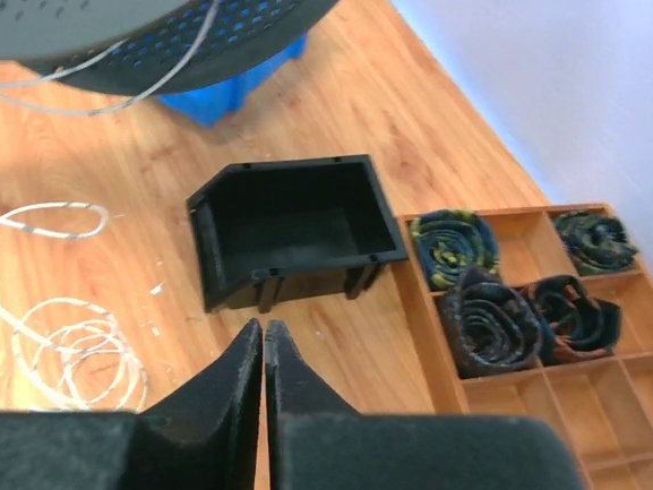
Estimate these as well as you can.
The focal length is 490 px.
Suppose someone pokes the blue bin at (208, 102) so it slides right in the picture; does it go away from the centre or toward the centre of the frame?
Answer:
toward the centre
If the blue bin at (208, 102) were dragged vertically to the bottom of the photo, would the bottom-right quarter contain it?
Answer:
no
